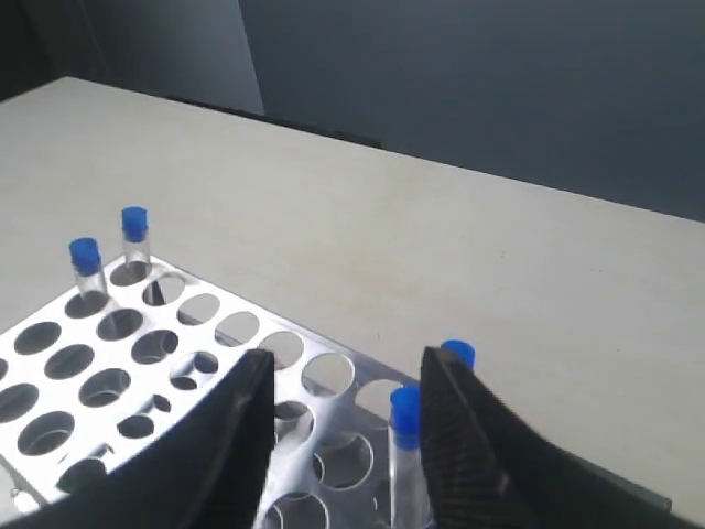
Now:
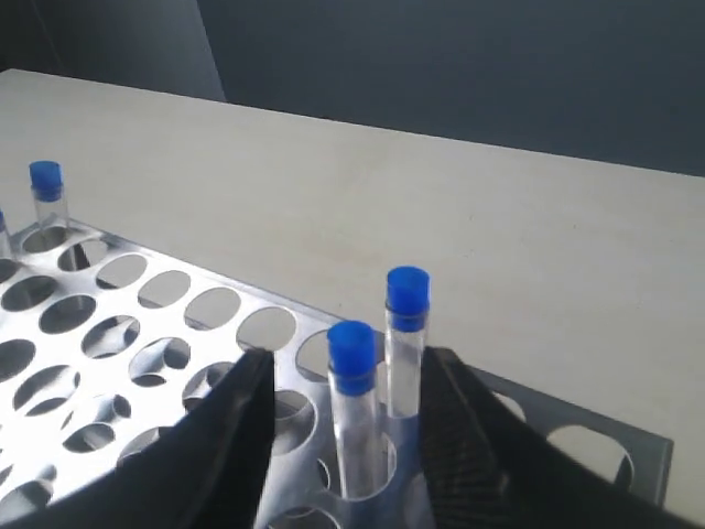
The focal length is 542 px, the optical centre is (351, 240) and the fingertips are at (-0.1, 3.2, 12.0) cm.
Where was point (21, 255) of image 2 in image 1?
[109, 287]
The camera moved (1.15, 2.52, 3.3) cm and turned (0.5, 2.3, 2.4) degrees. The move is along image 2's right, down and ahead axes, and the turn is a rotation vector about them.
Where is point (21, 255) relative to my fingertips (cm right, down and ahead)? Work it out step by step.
Match in image 1: (109, 287)
Lens distortion: small
With the camera's turn undone = (109, 287) rotated by (-0.5, -2.3, -2.4) degrees = (85, 303)
Parallax in x = 85 - 21 = 64 px
Pixels from centre = 85 - 351 = -266 px
Depth = (focal length × move right - pixels from centre × move ahead) / parallax = (542 × 1.15 - (-266) × 3.3) / 64 = (623.3 - (-877.8)) / 64 = 1501.1 / 64 = 23.5 cm
Right of the camera ≈ -14.2 cm
Down from the camera ≈ 0.6 cm
From the fingertips = (right, down, depth) - fingertips = (-14.2, 0.6, 23.5) - (-0.1, 3.2, 12.0) = (-14.1, -2.6, 11.5) cm
Would closing now pinch that exact spot? no
